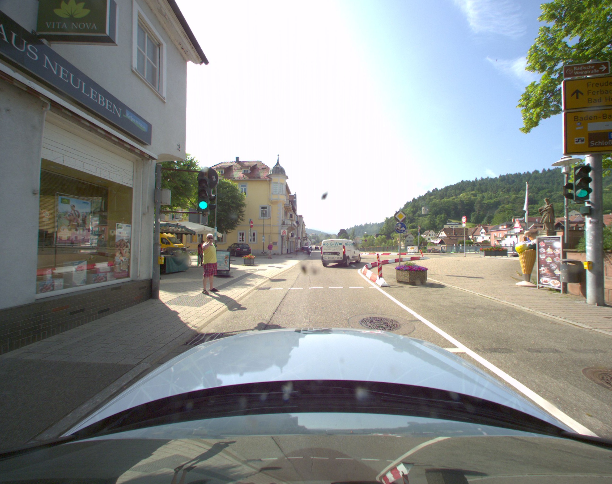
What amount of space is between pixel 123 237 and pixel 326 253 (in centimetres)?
1126

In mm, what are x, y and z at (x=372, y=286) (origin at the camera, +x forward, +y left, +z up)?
(8083, -2197, -1597)

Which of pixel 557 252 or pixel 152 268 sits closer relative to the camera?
pixel 152 268

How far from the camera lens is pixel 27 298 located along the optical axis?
332 cm

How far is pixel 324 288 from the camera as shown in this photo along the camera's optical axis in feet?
25.5

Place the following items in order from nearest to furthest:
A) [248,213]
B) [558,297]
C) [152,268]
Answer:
[152,268], [558,297], [248,213]

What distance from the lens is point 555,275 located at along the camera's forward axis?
7036mm

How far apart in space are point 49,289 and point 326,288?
248 inches

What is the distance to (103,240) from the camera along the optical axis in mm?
5431

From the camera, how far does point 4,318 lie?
2994 mm

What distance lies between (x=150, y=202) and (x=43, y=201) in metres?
2.34

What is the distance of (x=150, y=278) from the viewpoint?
228 inches

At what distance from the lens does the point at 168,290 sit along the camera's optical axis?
6735mm

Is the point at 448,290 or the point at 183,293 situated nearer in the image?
the point at 183,293

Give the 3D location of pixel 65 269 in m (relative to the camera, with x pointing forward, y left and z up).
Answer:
(4.50, 4.81, -0.57)

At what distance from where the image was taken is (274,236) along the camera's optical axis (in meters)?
31.8

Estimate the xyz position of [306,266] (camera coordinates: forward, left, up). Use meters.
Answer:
(16.13, 0.29, -1.77)

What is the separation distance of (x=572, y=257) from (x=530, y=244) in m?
1.38

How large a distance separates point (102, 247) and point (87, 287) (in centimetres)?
244

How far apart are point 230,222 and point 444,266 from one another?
22365 mm

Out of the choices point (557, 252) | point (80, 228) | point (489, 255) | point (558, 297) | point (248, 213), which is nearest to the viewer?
point (80, 228)

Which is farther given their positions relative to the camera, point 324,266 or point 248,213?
point 248,213

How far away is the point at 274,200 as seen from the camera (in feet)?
103
